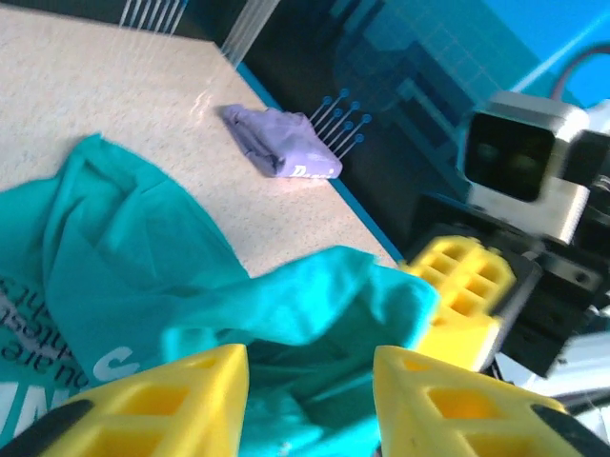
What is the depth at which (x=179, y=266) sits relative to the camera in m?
0.43

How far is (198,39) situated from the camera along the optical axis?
2.602ft

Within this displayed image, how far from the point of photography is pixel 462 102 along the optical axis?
2.190 ft

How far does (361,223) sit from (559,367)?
428mm

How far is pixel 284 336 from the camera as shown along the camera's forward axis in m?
0.12

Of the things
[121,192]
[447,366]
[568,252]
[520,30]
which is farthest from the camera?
[520,30]

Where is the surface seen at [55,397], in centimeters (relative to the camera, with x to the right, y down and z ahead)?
(-18.4, 12.5, 27.0)

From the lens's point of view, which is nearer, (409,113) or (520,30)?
(520,30)

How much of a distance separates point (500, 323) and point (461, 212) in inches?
2.73

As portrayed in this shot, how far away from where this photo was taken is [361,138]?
78.5 centimetres

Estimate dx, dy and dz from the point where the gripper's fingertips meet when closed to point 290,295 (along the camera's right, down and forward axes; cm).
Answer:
(-0.6, -1.3, 2.5)

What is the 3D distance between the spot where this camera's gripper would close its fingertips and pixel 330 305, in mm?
34

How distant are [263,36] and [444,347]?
0.85 metres

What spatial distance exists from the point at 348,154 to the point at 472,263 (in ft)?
2.17

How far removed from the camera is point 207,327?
0.365ft

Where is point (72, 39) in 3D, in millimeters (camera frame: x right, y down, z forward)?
(-346, -281, 547)

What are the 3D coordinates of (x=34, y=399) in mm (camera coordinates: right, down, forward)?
(-193, 123, 263)

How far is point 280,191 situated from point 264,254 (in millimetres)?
157

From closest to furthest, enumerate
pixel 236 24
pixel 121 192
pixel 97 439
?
pixel 97 439
pixel 121 192
pixel 236 24

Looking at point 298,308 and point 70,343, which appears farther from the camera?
point 70,343

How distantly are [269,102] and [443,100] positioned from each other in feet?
1.26

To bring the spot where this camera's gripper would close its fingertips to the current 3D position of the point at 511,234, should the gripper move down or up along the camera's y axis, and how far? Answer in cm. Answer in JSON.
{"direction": "up", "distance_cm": 3.1}

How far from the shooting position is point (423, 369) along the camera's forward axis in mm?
76

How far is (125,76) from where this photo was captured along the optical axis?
0.57 m

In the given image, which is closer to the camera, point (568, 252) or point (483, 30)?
point (568, 252)

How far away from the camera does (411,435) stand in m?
0.06

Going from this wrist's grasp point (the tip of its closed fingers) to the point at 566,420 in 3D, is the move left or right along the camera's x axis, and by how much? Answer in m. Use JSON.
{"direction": "right", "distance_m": 0.041}
